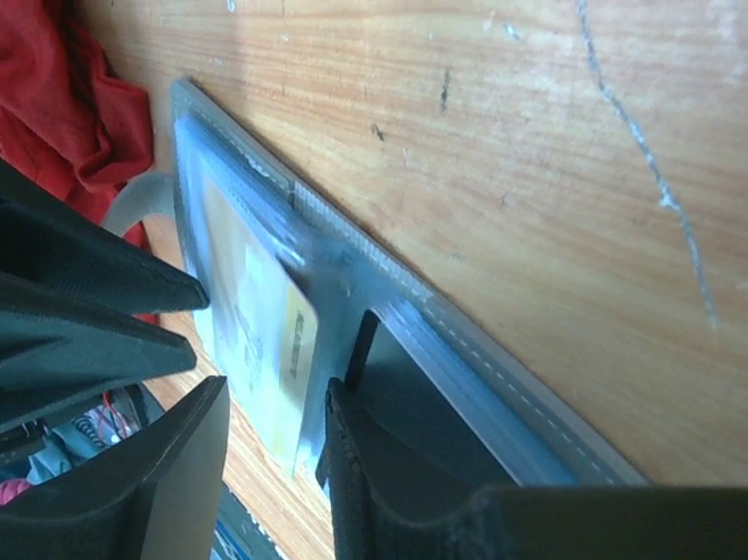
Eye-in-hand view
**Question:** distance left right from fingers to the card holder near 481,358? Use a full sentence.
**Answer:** In the left-right direction, the card holder near 481,358 is displaced from the claw by 1.6 in to the right.

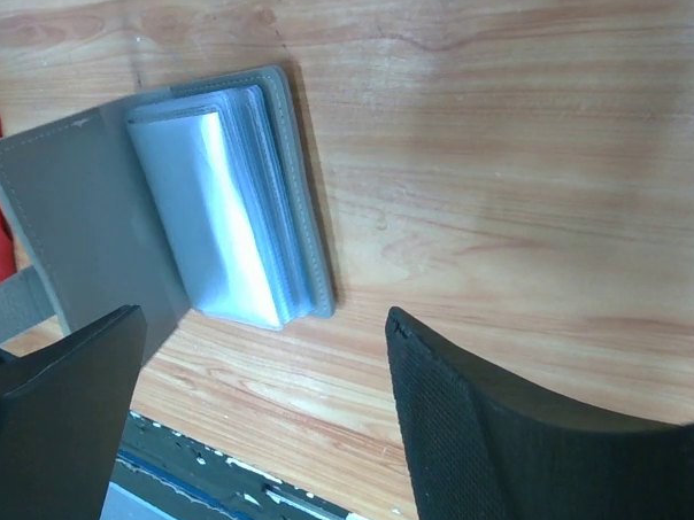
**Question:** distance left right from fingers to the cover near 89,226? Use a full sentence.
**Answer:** In the left-right direction, the cover near 89,226 is displaced from the claw by 2.6 in to the left.

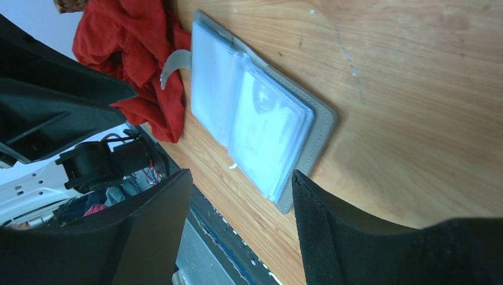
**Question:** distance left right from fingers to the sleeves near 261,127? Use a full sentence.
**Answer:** In the left-right direction, the sleeves near 261,127 is displaced from the claw by 0.6 in to the right.

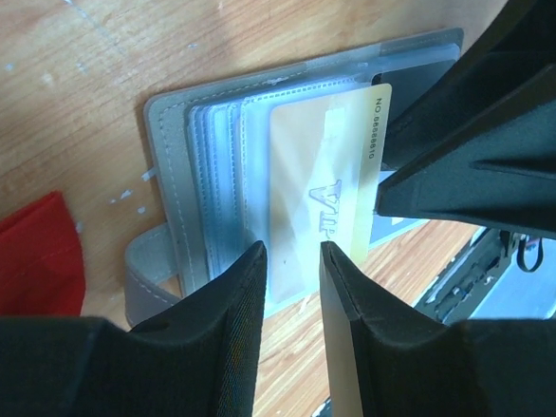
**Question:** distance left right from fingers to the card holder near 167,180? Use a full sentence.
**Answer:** In the left-right direction, the card holder near 167,180 is displaced from the claw by 1.4 in to the left.

